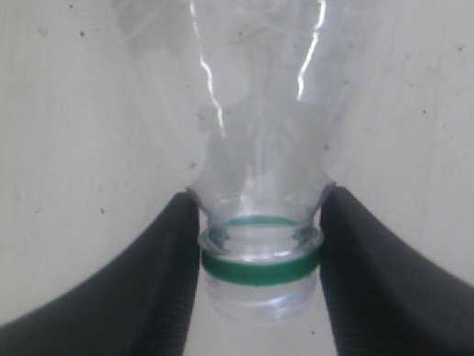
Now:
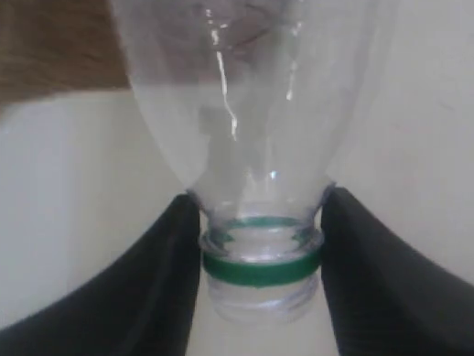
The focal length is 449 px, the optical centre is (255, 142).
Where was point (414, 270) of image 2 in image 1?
on the gripper
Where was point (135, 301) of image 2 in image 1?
on the gripper
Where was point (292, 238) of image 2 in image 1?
moved
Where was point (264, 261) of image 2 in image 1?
moved
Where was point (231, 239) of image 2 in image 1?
moved
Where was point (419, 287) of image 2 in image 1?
on the gripper
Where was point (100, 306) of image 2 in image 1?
on the gripper
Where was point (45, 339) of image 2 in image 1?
on the gripper
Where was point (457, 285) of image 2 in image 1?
on the gripper
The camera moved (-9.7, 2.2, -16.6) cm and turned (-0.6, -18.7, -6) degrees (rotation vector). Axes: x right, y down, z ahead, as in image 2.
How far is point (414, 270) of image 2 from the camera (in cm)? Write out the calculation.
Match in image 1: it moves with the camera, so can't triangulate
Estimated depth ≈ 8.2 cm
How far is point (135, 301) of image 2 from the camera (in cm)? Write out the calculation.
Match in image 1: it moves with the camera, so can't triangulate
Estimated depth ≈ 7.3 cm
